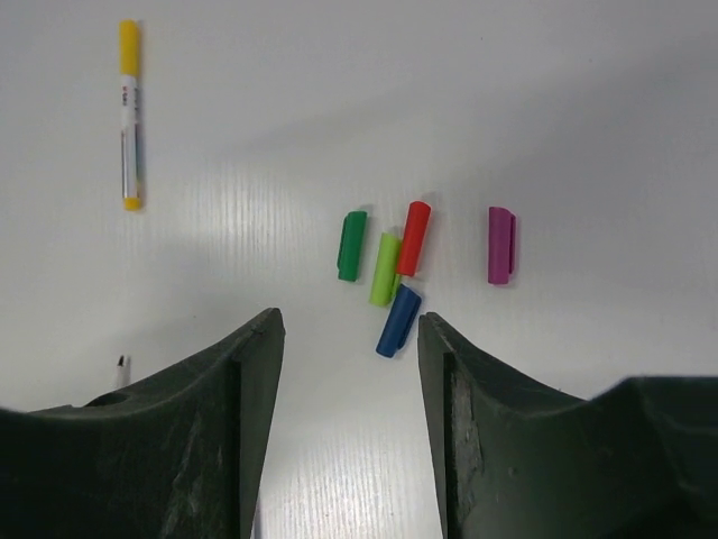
A guess about which side of the yellow cap seen at (128,27) the red cap seen at (420,210) is on turned out incorrect. Which side was guessed, right or left? Answer: left
Suppose the picture is mirrored left-to-right. Is the yellow cap seen at (128,27) then to the left or right of the red cap seen at (420,210)? Answer: right
